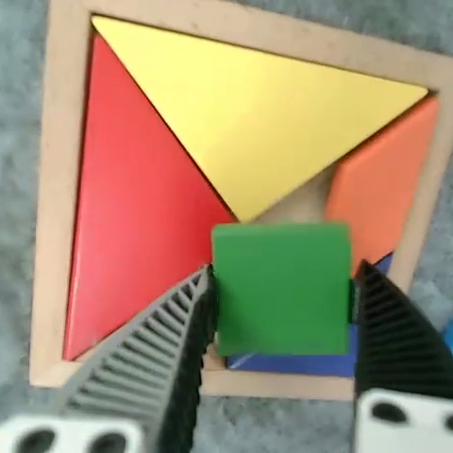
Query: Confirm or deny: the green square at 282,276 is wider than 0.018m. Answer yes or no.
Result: Yes.
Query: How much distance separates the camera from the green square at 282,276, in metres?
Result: 0.125
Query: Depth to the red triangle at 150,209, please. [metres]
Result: 0.137
